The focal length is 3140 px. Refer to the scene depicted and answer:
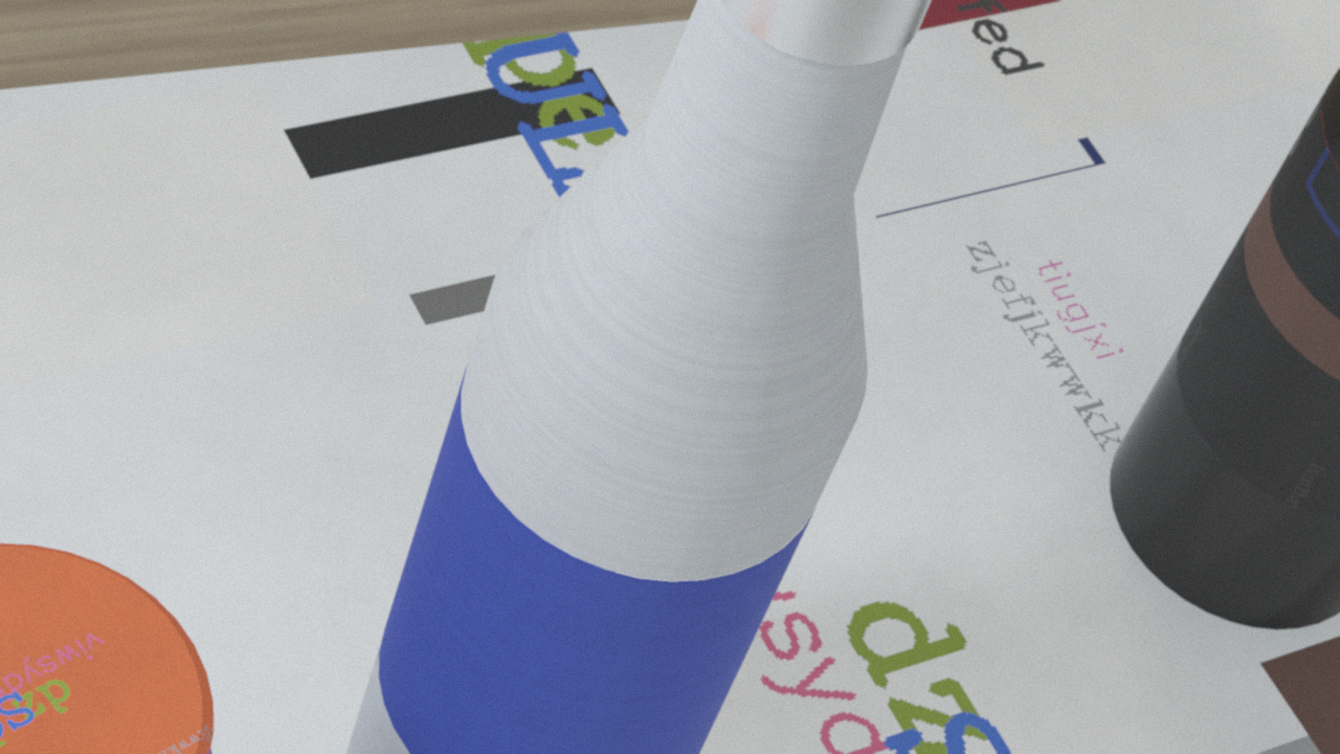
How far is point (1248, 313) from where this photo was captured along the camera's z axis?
2.008ft

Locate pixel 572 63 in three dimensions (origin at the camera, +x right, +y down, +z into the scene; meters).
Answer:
(-0.022, -0.071, 0.713)

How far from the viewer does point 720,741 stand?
23.89 inches

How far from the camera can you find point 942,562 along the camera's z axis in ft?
2.127

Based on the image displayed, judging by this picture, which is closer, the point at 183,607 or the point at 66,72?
the point at 183,607

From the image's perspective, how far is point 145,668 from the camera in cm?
46.6

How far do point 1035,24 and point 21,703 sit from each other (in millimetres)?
378

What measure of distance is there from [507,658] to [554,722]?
1.6 cm

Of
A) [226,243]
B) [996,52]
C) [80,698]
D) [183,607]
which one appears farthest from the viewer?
[996,52]

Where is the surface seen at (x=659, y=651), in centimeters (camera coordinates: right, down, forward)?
(-0.2, 4.4, 49.8)

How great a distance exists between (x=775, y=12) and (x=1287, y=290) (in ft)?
0.709

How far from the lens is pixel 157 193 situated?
0.659 meters

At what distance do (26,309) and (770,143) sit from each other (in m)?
0.248

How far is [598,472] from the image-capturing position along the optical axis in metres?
0.465

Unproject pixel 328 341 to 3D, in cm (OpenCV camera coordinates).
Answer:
(-7.0, -0.7, 64.5)

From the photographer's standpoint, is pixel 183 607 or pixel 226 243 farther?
pixel 226 243

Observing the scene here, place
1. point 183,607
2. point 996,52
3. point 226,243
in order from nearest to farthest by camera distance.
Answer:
point 183,607
point 226,243
point 996,52

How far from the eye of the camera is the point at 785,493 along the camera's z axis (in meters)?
0.474

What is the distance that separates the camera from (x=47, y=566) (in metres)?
0.473

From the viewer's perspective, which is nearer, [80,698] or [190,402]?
[80,698]

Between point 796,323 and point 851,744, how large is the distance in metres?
0.179

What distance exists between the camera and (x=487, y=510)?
488 mm
